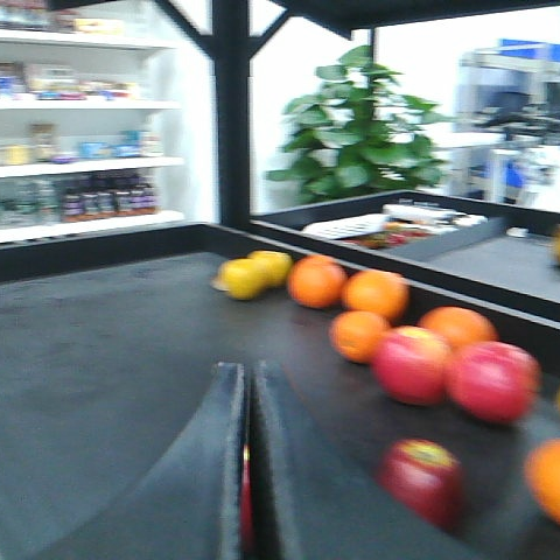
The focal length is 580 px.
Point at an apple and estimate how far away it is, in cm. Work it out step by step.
Position in the image: (408, 361)
Endpoints: (404, 402), (414, 326)
Apparent span = √((414 − 404)² + (402 − 326)²) = 77 px
Actual span ≈ 9.4 cm
Distance from the camera = focal length × actual span ÷ apparent span = 580 × 9.4 ÷ 77 = 70.8 cm
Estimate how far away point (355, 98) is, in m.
2.773
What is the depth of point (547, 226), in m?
1.558
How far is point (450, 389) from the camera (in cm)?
74.0
